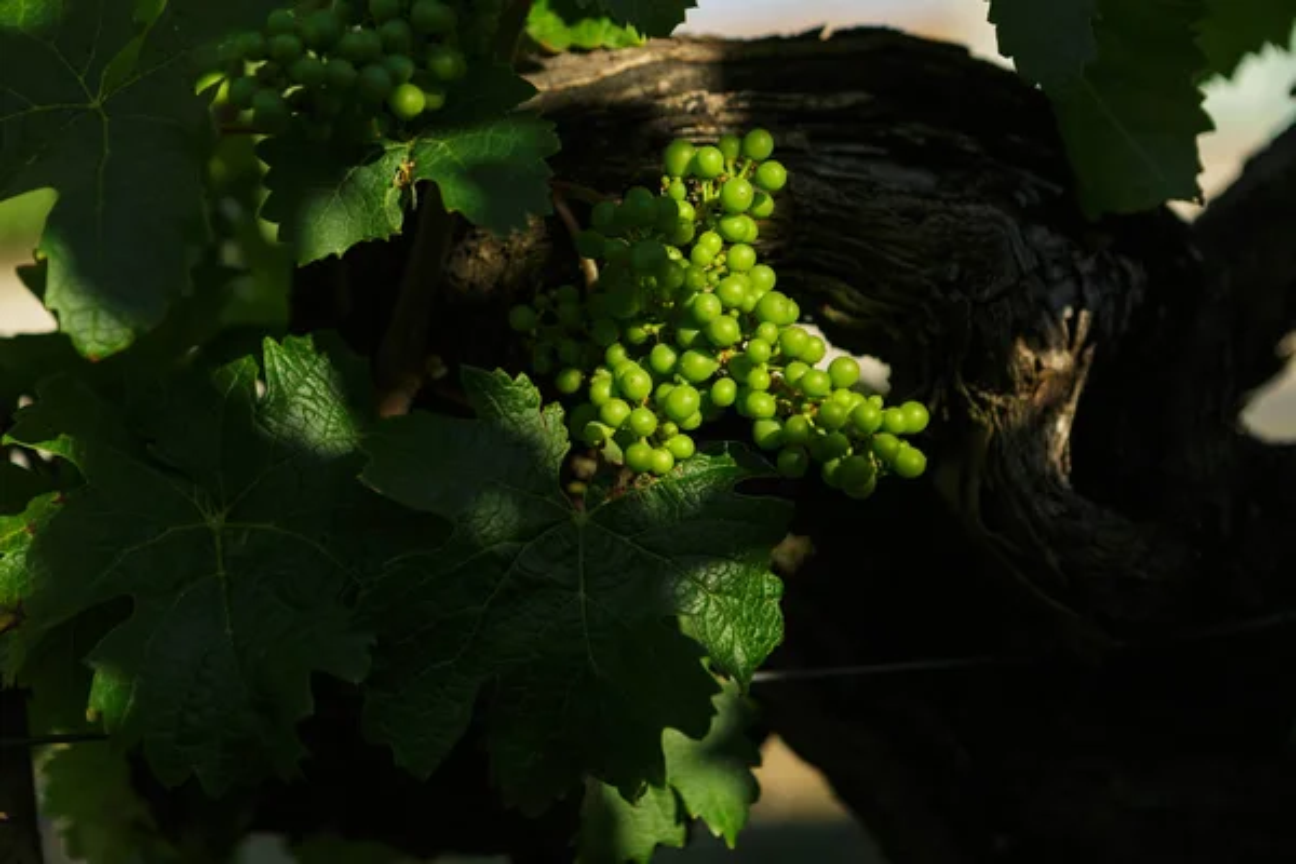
**Question:** Could you tell me the width of the large lobed leaf at x=560, y=599? Round it. Reply in plain English.
**Answer:** 11 cm, roughly.

**Question:** Work out how far the bunch of green grapes at x=705, y=333 is from the camera's viewpoint. Round it. Reply in plain English.
**Answer:** 68 cm or so.

**Question:** Jaw opening for the bunch of green grapes at x=705, y=333? Round it. Reply in plain English.
**Answer:** Somewhere near 10 cm.

